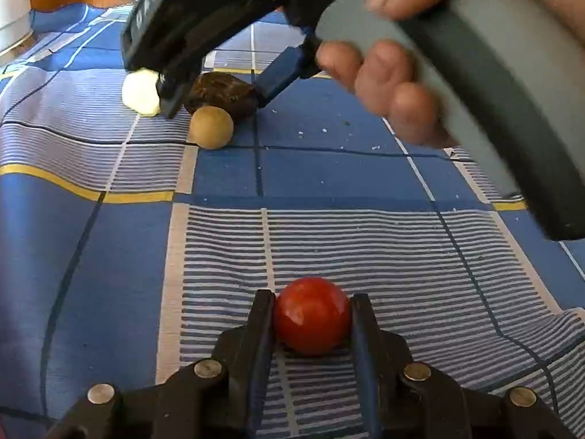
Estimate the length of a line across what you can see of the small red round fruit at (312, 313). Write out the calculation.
Real size ≈ 2.6 cm
Endpoints: (312, 277), (312, 357)
Size in the image = 357 - 277 = 80 px
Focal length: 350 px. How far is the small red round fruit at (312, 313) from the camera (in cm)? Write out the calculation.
Depth = focal length · real size / size in the image = 350 · 2.6 / 80 = 11.4 cm
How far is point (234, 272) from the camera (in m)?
0.134
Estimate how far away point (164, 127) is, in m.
0.196
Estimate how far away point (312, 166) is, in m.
0.194
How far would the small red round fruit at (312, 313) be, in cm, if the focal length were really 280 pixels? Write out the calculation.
Depth = focal length · real size / size in the image = 280 · 2.6 / 80 = 9.1 cm
